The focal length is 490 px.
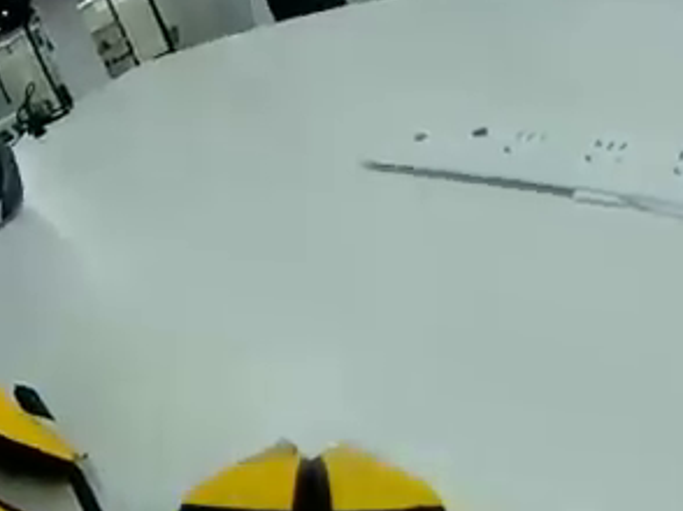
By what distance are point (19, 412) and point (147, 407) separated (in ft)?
0.155

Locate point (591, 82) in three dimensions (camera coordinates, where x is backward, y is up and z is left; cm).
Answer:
(-26.3, 10.4, -15.7)

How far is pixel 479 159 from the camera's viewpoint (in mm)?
226

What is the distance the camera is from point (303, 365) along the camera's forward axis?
6.23 inches

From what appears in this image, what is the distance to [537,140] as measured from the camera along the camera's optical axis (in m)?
0.225

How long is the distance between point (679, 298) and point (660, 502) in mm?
67

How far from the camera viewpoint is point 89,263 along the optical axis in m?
0.282

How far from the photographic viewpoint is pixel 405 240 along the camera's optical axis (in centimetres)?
19.8

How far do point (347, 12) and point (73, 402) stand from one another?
0.853 meters

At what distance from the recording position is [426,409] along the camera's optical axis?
13.0 centimetres

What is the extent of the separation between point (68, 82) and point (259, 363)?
623.3 cm

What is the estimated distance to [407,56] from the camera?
0.429 meters

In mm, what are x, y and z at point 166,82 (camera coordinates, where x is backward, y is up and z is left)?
(-852, 329, 334)

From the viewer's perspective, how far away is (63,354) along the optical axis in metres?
0.206

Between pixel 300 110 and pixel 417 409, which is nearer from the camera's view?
pixel 417 409

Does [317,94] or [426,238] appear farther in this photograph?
[317,94]

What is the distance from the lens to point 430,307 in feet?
0.531

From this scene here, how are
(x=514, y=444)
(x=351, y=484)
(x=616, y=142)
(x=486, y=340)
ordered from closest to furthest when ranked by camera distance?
(x=351, y=484)
(x=514, y=444)
(x=486, y=340)
(x=616, y=142)

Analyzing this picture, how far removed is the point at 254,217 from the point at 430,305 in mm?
128

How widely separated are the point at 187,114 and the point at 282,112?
190 millimetres

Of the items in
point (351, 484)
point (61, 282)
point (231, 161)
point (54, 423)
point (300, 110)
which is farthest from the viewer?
point (300, 110)

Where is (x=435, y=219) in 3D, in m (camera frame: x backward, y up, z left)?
(-0.203, 0.015, -0.039)

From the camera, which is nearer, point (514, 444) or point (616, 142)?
point (514, 444)
